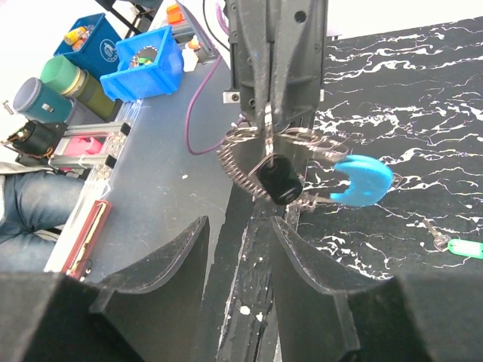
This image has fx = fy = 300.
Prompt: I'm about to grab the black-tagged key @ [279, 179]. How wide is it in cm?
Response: ~1.9 centimeters.

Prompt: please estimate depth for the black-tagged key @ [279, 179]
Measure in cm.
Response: ~16.1 centimeters.

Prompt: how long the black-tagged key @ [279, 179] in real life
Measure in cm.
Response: ~2.8 centimeters.

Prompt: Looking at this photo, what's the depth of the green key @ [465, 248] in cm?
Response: ~41.7 centimeters.

